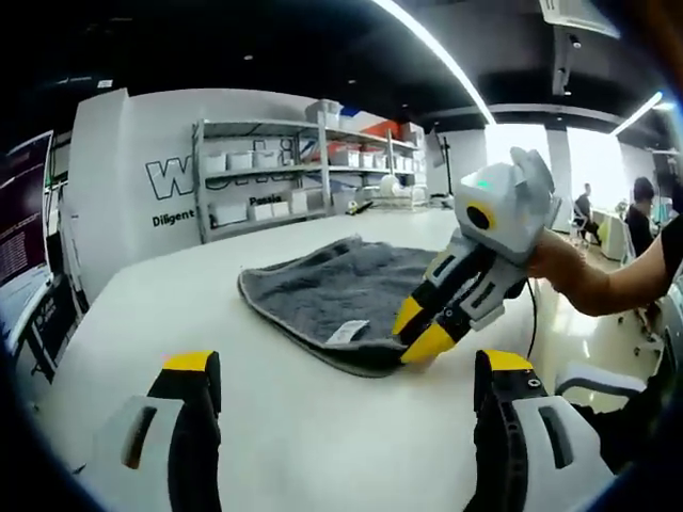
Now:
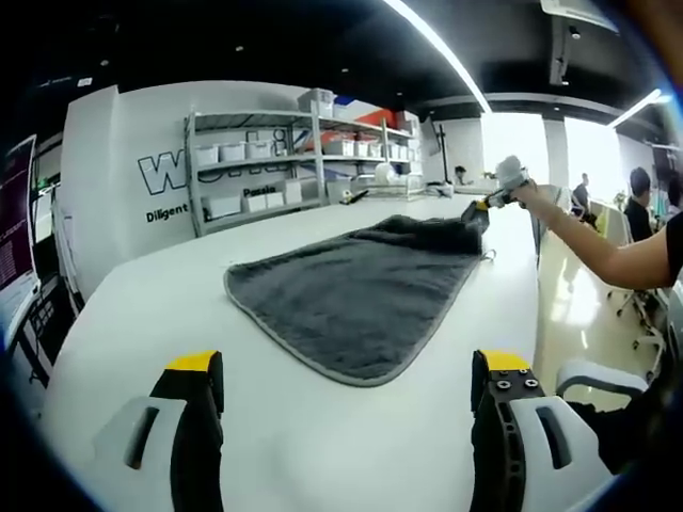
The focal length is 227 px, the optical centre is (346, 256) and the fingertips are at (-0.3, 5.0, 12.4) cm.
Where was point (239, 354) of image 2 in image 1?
[248, 356]
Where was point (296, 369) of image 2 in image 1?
[305, 370]
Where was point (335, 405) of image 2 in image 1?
[339, 408]
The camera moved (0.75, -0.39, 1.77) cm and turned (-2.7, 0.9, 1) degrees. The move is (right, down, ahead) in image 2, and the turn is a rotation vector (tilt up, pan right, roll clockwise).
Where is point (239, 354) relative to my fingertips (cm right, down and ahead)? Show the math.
In image 1: (248, 356)
Lens distortion: too large to triangulate
Depth ≈ 20.5 cm
Right of the camera ≈ -11.3 cm
Down from the camera ≈ 10.4 cm
From the fingertips = (right, down, depth) − fingertips = (-11.3, 10.4, 20.5) − (-0.3, 5.0, 12.4) = (-11.0, 5.4, 8.1) cm
Between the fingers? no
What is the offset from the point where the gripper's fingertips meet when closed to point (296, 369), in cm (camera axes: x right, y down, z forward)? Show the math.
In image 1: (305, 370)
Lens distortion: too large to triangulate
Depth ≈ 18.7 cm
Right of the camera ≈ -4.6 cm
Down from the camera ≈ 10.4 cm
From the fingertips = (right, down, depth) − fingertips = (-4.6, 10.4, 18.7) − (-0.3, 5.0, 12.4) = (-4.3, 5.4, 6.3) cm
Between the fingers? no
